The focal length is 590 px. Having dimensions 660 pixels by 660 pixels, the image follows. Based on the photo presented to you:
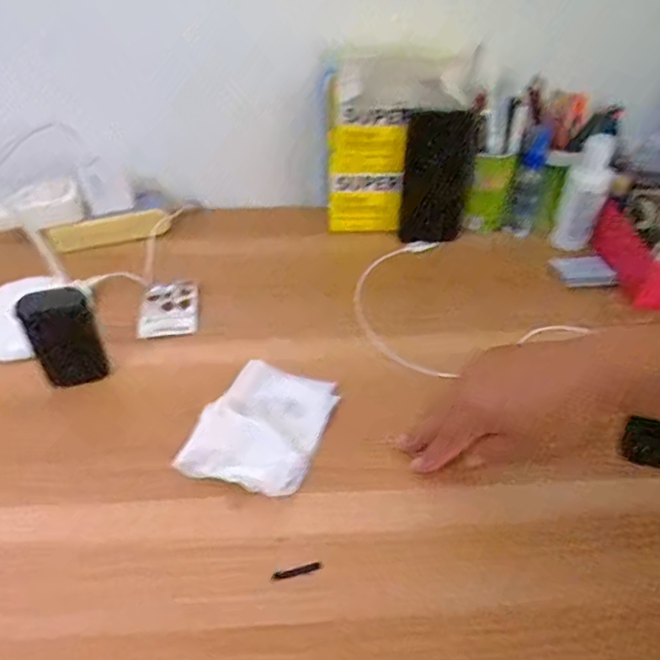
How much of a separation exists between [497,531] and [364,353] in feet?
0.648

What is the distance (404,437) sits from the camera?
0.478m

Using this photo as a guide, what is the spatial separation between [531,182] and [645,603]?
432 mm

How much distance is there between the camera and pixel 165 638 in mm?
365

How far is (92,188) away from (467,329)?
42.9cm

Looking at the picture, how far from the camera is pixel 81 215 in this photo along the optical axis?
2.123 feet

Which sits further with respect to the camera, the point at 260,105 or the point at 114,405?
the point at 260,105

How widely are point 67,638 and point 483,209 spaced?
1.854 feet

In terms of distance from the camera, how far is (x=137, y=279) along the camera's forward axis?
62.0cm

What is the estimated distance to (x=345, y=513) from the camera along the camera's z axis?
16.93 inches

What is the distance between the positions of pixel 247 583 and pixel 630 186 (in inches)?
22.34

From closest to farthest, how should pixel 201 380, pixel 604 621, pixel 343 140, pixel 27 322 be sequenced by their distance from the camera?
pixel 604 621, pixel 27 322, pixel 201 380, pixel 343 140

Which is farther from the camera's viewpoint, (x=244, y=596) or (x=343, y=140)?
(x=343, y=140)

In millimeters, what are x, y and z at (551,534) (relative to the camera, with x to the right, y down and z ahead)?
(159, 146, 420)

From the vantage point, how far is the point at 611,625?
377mm

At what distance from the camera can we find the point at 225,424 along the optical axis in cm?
45.3

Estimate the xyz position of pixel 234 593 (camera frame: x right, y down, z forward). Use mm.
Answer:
(-63, 174, 388)

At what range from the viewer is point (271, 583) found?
394mm

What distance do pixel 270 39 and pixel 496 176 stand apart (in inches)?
11.02

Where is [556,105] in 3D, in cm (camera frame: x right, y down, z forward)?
(24.0, -23.8, 62.3)

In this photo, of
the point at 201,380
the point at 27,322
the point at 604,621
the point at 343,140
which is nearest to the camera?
the point at 604,621

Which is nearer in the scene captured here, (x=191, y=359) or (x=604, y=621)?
(x=604, y=621)

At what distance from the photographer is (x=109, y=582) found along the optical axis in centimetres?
38.8
